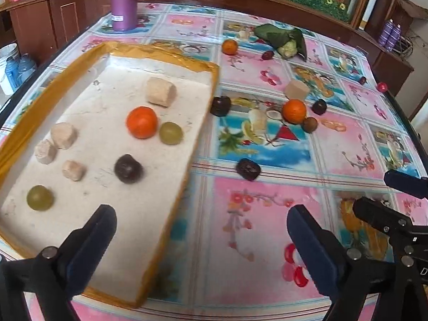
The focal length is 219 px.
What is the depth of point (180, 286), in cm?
14.9
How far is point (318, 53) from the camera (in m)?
0.475
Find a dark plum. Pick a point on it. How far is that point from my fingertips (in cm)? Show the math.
Where the fingertips would meet: pixel (200, 201), depth ≈ 13.1 cm
Dark plum: pixel (247, 169), depth ≈ 21.5 cm
Ahead = object depth - fingertip depth = 21.5 - 13.1 = 8.4 cm
Right of the fingertips ≈ 4.8 cm
Down from the fingertips ≈ -1.0 cm
Distance = sqrt(ahead^2 + right^2 + down^2) = sqrt(8.4^2 + 4.8^2 + (-1.0)^2) = 9.7 cm
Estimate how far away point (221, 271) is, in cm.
16.0
